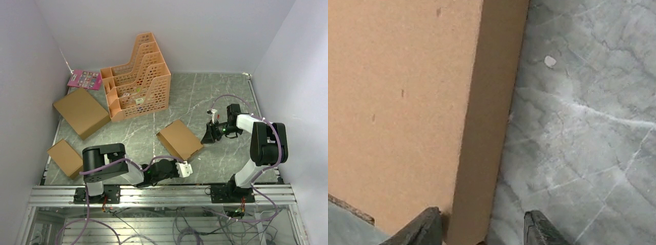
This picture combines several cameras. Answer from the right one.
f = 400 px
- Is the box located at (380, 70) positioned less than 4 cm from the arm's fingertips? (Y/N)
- N
